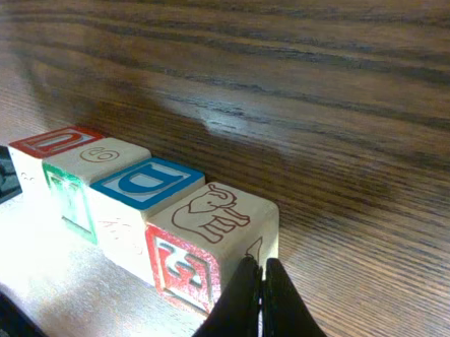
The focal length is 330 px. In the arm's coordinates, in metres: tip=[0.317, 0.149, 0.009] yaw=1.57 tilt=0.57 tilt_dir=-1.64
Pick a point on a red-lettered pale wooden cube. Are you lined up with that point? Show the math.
Red-lettered pale wooden cube: at (215, 228)
Spot straight below the gripper: (288, 241)
Error right in the picture ≈ -0.012 m
Error up in the picture ≈ 0.013 m
Picture right, in the arm's axes = (cos(yaw), sin(yaw)) = (cos(1.57), sin(1.57)) = (0.001, 1.000)
Picture up, in the arm's axes = (-sin(yaw), cos(yaw)) = (-1.000, 0.001)
Move = error right × picture right + error up × picture up = -0.012 × (0.001, 1.000) + 0.013 × (-1.000, 0.001) = (-0.013, -0.012) m
New position = tip + move = (0.317, 0.149) + (-0.013, -0.012) = (0.304, 0.137) m
Length of the move = √((-0.013)² + (-0.012)²) = 0.018 m
Lined up (within 0.02 m)? 0.018 < 0.02, so yes
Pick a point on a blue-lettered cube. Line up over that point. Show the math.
Blue-lettered cube: at (136, 193)
Spot straight below the gripper: (288, 241)
Error right in the picture ≈ -0.043 m
Error up in the picture ≈ 0.016 m
Picture right, in the arm's axes = (cos(yaw), sin(yaw)) = (cos(1.57), sin(1.57)) = (0.001, 1.000)
Picture up, in the arm's axes = (-sin(yaw), cos(yaw)) = (-1.000, 0.001)
Move = error right × picture right + error up × picture up = -0.043 × (0.001, 1.000) + 0.016 × (-1.000, 0.001) = (-0.016, -0.043) m
New position = tip + move = (0.317, 0.149) + (-0.016, -0.043) = (0.301, 0.106) m
Length of the move = √((-0.016)² + (-0.043)²) = 0.046 m
Lined up to begin with (within 0.02 m)? 0.046 ≥ 0.02, so no
